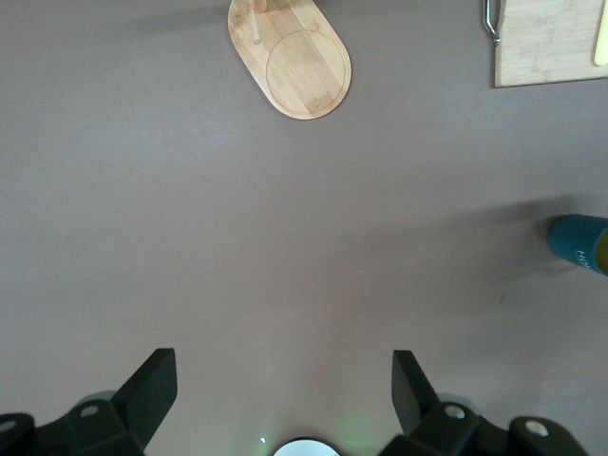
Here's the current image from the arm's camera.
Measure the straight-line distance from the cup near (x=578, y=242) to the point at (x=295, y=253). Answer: ~42.5 cm
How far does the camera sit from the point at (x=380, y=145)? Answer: ~58.7 cm
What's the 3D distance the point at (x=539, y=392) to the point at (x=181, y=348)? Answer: ~66.9 cm
